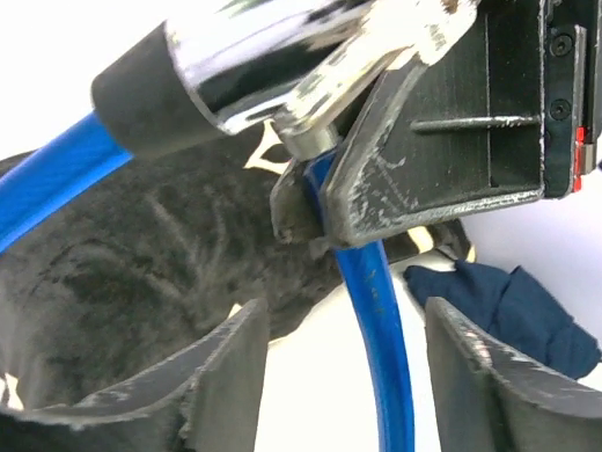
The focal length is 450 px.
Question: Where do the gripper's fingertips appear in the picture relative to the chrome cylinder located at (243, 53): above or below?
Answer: Below

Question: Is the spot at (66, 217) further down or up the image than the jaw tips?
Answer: Up

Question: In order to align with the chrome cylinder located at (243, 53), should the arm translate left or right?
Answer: Left

